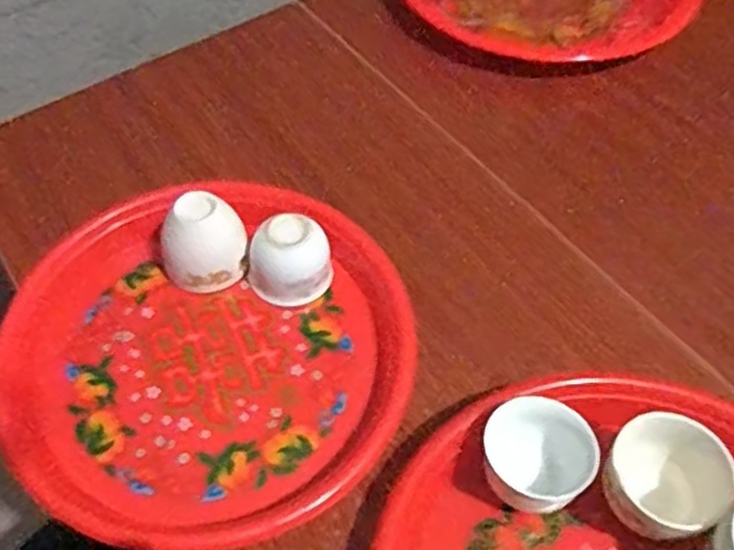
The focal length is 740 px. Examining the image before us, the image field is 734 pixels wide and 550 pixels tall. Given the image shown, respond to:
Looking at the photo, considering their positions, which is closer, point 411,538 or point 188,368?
point 411,538

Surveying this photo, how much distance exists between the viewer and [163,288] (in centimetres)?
47.0

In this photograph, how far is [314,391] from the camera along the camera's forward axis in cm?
43.6

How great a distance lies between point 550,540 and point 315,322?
18.0 cm

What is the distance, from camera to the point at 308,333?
0.458m

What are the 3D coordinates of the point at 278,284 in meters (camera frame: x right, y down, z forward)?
(-0.054, 0.006, 0.450)

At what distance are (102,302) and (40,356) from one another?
51mm

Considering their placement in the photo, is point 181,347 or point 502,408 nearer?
point 502,408

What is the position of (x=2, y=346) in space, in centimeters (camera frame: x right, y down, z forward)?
(-22.0, 4.3, 43.5)

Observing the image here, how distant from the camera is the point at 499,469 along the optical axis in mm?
380

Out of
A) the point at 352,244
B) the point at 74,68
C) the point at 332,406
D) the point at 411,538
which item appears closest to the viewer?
the point at 411,538

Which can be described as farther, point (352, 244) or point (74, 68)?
point (74, 68)

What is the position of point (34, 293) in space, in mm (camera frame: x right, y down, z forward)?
(-208, 12, 451)

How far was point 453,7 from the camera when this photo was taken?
2.179 ft

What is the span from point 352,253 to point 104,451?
0.639 ft

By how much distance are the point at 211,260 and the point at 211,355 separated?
0.059 m

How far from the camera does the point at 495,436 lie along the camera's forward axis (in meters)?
0.384

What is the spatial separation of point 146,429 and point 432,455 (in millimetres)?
163

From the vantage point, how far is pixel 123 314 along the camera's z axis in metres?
0.460

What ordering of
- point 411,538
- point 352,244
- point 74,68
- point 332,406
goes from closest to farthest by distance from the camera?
1. point 411,538
2. point 332,406
3. point 352,244
4. point 74,68

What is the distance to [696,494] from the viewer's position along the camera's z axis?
39.8 cm

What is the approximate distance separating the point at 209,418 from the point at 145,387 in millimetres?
45

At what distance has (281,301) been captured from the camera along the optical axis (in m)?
0.466
